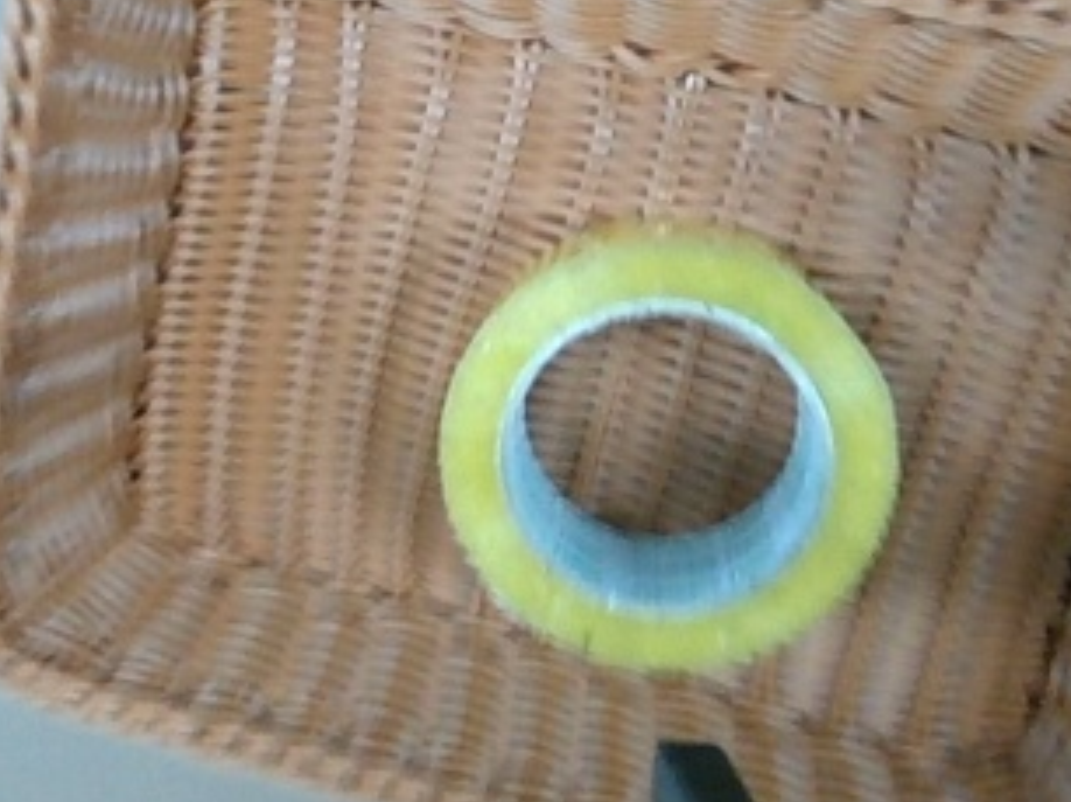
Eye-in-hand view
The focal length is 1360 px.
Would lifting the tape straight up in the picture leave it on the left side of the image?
No
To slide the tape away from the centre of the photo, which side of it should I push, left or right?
Left
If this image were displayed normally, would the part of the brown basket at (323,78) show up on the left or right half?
Left
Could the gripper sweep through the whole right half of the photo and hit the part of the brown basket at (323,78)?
No
